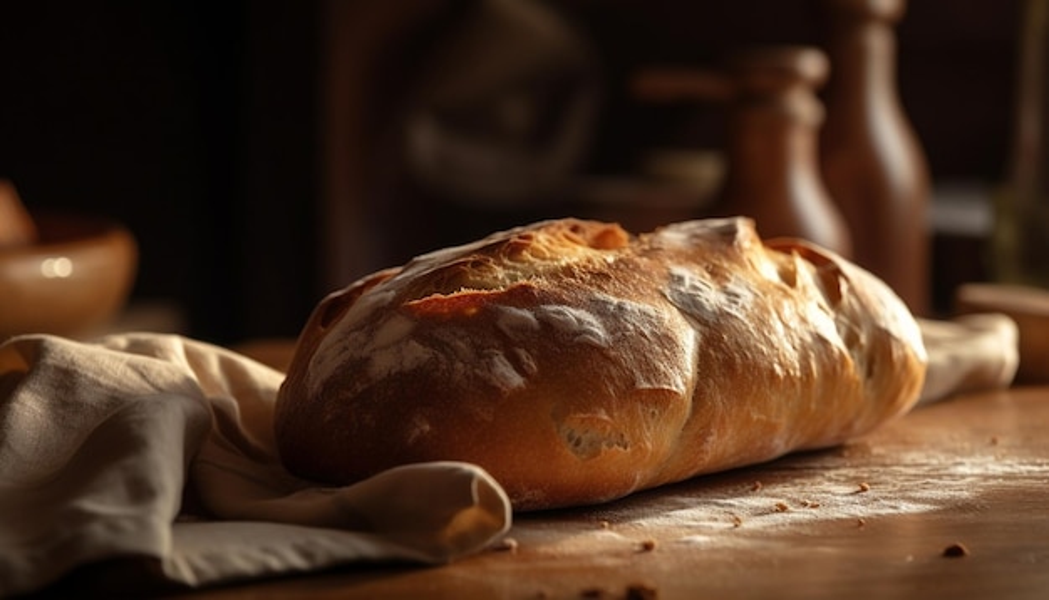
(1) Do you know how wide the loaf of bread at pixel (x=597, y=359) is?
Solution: Best guess: 0.4 ft.
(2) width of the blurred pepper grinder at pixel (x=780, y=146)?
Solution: Roughly 0.2 ft.
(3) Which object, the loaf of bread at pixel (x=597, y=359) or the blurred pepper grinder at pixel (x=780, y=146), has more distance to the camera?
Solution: Farther: the blurred pepper grinder
